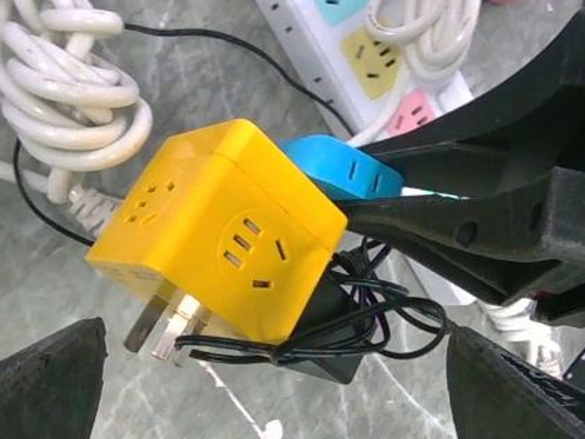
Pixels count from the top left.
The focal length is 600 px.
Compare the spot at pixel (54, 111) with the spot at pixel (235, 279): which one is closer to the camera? Between the spot at pixel (54, 111) and the spot at pixel (235, 279), the one more in the foreground is the spot at pixel (235, 279).
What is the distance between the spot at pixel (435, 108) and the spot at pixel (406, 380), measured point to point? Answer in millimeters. The distance of the spot at pixel (435, 108) from the spot at pixel (406, 380) is about 158 mm.
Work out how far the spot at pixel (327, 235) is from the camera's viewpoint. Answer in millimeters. Looking through the camera, the spot at pixel (327, 235) is about 212 mm away.
